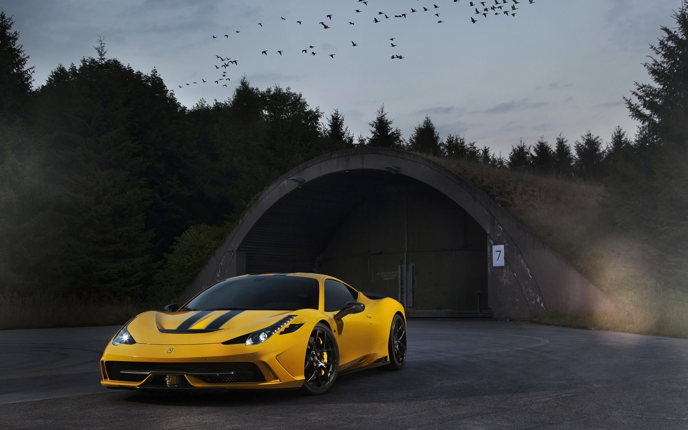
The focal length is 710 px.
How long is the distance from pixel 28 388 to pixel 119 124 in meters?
43.7

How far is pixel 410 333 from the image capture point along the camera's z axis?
57.0ft

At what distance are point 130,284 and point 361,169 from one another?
20.8 metres

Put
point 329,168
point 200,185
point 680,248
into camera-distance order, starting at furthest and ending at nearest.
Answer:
point 200,185, point 329,168, point 680,248

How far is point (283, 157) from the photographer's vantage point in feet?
219

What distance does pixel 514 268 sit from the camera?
24.1 metres

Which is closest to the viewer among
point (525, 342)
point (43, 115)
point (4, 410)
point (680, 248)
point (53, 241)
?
point (4, 410)

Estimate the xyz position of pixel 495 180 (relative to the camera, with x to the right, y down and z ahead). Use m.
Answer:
(5.90, -1.35, 27.62)

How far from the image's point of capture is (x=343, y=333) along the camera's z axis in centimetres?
787

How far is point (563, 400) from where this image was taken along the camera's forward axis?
6648 millimetres

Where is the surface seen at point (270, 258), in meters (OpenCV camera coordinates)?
(-3.57, 2.13, 34.31)

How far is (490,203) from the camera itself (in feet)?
81.1

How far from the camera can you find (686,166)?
22625 mm

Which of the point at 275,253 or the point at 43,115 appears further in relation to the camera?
the point at 43,115

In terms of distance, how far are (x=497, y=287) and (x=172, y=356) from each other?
1962 centimetres

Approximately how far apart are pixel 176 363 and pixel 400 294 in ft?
85.8

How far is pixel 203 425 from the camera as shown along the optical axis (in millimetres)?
5465

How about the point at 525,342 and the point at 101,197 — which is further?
the point at 101,197

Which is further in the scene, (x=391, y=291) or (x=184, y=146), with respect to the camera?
(x=184, y=146)

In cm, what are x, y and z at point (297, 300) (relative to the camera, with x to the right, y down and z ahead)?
(-52, 95, 784)

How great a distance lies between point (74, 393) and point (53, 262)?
32303 mm

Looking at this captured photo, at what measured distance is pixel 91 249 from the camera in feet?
137

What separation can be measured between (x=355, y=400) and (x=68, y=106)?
46.8 meters
